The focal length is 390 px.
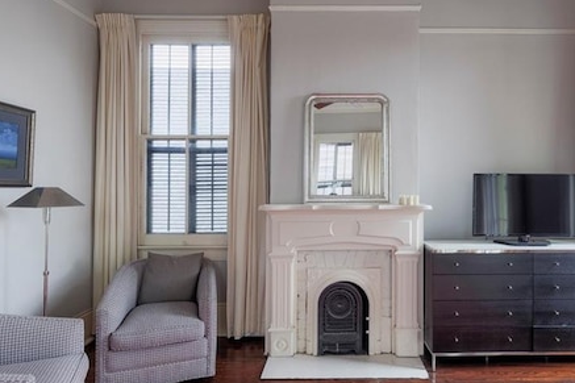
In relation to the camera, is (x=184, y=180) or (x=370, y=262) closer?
(x=370, y=262)

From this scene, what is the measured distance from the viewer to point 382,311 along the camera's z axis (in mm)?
3168

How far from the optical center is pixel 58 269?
3376 mm

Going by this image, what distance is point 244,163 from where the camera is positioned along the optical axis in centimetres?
363

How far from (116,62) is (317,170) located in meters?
2.13

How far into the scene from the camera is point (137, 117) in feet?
12.7

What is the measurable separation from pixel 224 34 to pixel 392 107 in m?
1.77

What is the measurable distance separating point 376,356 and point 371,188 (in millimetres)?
1387

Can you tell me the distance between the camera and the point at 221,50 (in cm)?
388

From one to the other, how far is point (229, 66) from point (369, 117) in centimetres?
147

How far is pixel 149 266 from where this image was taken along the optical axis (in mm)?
3360

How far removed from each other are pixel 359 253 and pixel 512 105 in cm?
204

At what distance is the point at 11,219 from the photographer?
9.62ft

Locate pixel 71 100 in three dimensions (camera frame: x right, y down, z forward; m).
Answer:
(-1.82, -0.77, 3.57)

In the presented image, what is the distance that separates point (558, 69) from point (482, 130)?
2.96ft

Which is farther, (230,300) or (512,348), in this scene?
(230,300)

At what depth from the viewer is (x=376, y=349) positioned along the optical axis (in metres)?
3.13

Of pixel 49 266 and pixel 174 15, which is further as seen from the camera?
pixel 174 15

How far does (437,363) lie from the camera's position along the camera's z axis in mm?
2912

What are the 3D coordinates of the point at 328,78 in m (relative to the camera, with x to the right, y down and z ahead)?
(0.36, -0.95, 3.32)

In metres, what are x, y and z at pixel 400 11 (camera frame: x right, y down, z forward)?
(0.95, -1.50, 3.24)
